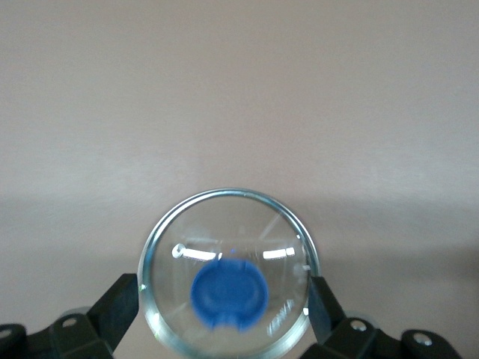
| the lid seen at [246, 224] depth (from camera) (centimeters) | 28.6 |
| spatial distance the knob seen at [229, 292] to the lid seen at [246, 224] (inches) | 2.9 |
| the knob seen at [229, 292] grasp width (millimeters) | 62 |
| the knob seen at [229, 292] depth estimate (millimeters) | 230 |
